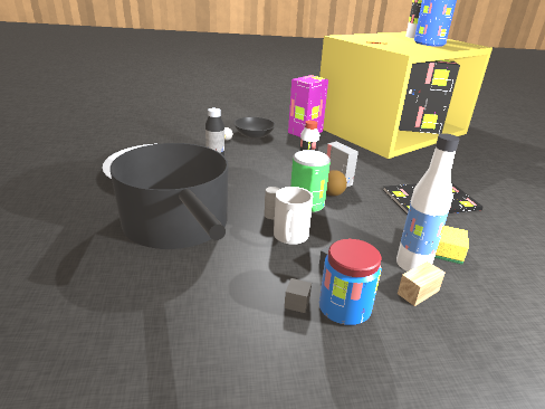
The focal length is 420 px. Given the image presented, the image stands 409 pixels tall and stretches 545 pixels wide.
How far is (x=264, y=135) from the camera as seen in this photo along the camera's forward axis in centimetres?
118.1

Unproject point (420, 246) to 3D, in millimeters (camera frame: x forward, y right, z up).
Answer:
(661, 240, -68)

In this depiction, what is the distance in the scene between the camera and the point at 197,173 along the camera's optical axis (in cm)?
85.4

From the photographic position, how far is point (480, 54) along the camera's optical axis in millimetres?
1183

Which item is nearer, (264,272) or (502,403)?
(502,403)

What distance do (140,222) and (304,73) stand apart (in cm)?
147.2

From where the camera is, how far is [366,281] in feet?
1.760

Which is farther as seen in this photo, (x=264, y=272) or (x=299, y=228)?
(x=299, y=228)

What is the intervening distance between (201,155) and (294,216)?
241 millimetres

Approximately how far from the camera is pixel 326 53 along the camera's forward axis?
119.8 centimetres

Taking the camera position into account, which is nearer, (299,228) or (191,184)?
(299,228)

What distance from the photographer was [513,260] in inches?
28.80

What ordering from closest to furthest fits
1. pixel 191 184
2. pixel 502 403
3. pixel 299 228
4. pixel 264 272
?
pixel 502 403 → pixel 264 272 → pixel 299 228 → pixel 191 184

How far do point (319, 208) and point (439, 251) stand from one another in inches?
9.73

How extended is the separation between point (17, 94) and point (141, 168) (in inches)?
35.36

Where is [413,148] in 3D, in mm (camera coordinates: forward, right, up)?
(1175, 403, 161)

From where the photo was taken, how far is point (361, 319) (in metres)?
0.571

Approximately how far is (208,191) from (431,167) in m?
0.357

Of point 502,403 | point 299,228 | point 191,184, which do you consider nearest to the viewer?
point 502,403

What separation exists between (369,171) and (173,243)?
54.6 centimetres

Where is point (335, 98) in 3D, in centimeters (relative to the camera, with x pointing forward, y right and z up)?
(121.6, 18.4, 30.7)

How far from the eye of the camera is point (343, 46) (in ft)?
3.746

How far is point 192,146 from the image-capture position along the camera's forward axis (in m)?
0.829
